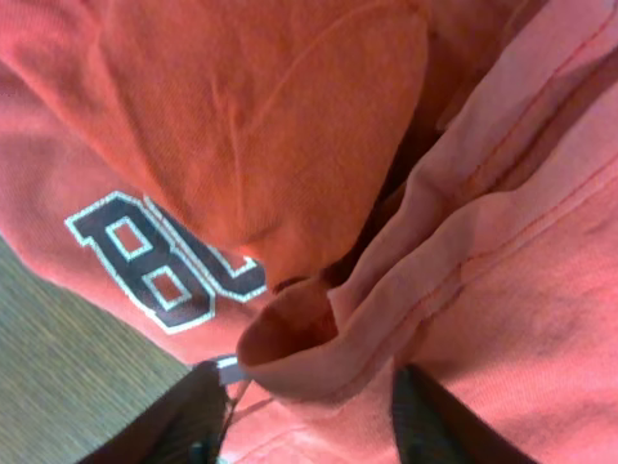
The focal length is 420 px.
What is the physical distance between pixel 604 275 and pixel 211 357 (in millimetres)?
104

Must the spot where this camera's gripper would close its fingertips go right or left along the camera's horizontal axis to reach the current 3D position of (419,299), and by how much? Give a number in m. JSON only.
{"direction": "right", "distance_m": 0.025}

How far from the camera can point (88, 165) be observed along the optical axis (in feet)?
0.387

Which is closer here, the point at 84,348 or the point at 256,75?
the point at 256,75

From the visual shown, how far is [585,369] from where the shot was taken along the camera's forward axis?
3.91 inches

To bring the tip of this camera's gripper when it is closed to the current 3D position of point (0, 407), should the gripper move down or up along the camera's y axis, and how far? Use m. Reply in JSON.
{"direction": "down", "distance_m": 0.030}

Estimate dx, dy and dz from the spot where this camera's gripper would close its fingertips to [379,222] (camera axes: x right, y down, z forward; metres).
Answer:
(0.017, -0.037, 0.002)

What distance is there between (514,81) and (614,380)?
0.252 ft

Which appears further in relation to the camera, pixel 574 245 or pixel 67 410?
pixel 67 410

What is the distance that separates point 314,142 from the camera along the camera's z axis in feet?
0.302

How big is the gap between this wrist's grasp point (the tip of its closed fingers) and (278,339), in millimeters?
12

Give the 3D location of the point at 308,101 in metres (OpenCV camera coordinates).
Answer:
(0.000, -0.029, 0.092)

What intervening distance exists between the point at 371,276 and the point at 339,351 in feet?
0.058

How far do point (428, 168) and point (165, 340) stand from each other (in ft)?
0.289

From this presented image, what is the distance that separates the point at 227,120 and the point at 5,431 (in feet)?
0.488

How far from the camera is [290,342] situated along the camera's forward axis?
0.099 m

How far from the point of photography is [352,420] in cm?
10.0

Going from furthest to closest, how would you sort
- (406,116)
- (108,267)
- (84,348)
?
(84,348), (108,267), (406,116)

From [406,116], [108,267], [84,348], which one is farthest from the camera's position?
[84,348]

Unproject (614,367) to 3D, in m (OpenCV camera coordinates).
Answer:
(0.074, 0.033, 0.100)

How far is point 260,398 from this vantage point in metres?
0.126

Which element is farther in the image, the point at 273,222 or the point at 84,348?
the point at 84,348

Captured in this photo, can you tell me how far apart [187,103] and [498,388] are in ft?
0.336

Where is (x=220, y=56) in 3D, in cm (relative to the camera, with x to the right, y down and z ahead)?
(-2.1, -4.1, 9.7)

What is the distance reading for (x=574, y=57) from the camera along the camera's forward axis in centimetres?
8.8

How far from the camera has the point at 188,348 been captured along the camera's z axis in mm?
123

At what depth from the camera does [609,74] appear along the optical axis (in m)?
0.088
